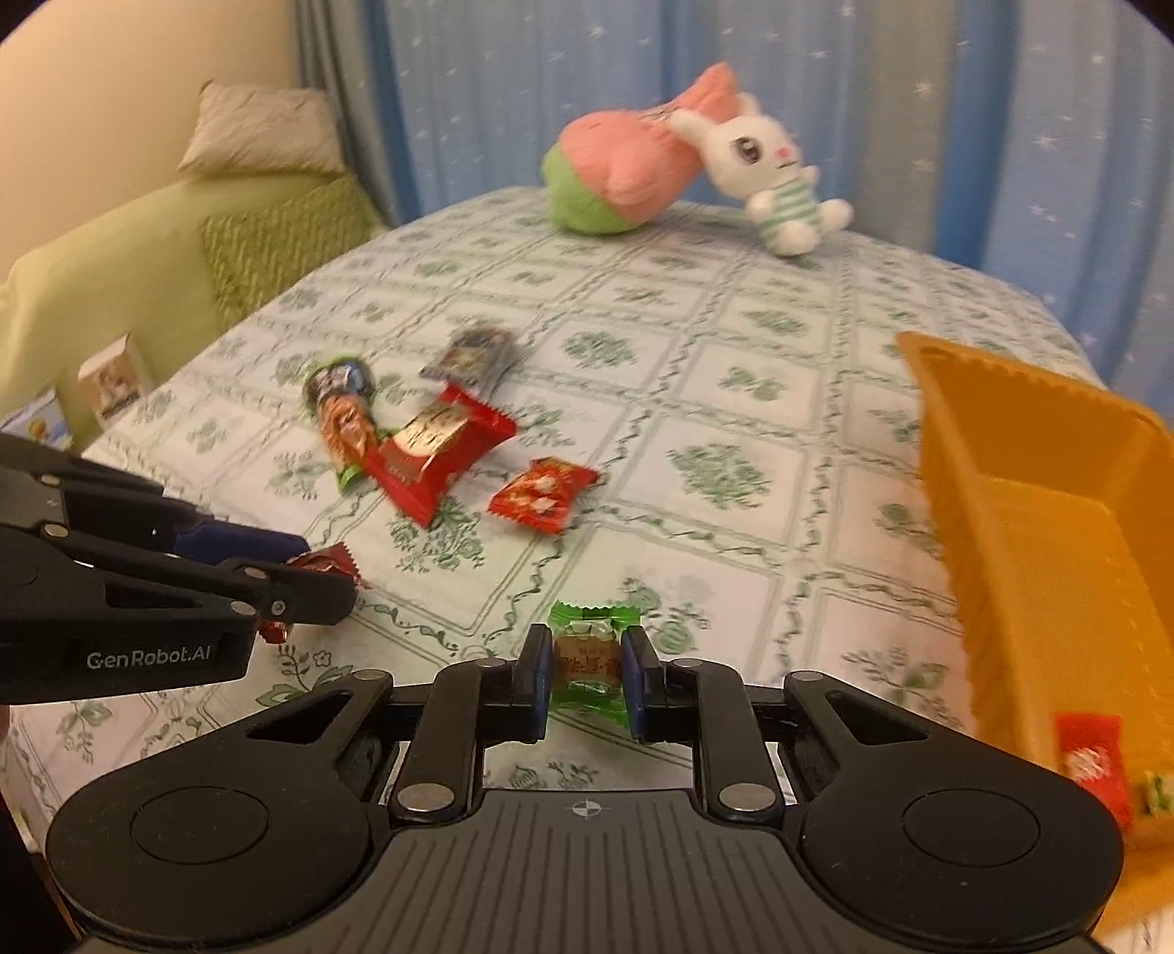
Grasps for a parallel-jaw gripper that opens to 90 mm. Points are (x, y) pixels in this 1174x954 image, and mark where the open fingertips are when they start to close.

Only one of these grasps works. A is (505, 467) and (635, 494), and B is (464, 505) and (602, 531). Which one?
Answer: B

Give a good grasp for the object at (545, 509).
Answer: [[519, 547], [574, 454]]

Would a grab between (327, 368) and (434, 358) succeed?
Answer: No

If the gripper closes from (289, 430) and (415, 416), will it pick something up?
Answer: Yes

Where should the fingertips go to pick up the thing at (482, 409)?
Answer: [[307, 472], [396, 413]]

